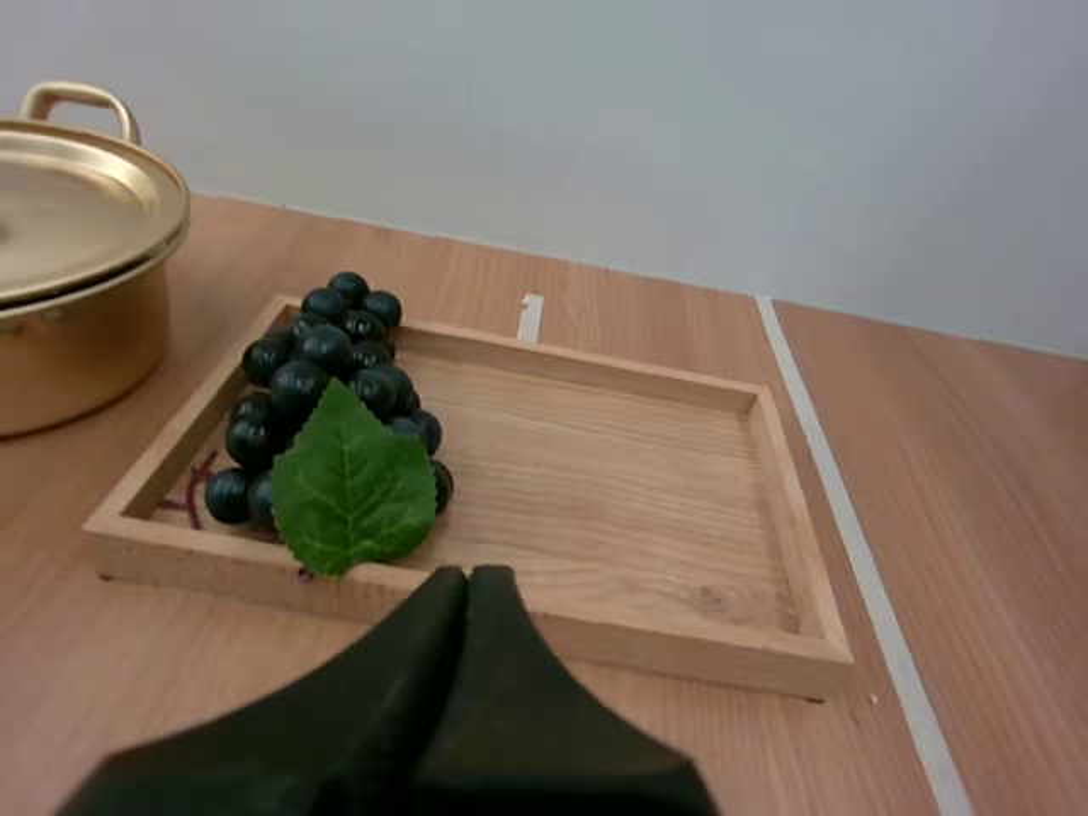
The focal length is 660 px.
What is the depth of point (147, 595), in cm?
22.6
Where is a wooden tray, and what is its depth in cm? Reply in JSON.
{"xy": [636, 492], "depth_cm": 29.4}
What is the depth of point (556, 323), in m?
0.408
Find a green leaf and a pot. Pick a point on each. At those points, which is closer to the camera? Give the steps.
Green leaf: at (352, 483), depth: about 21.6 cm
Pot: at (92, 204), depth: about 28.2 cm
Depths: 21.6 < 28.2
Closer to the camera: green leaf
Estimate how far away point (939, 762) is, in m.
0.228
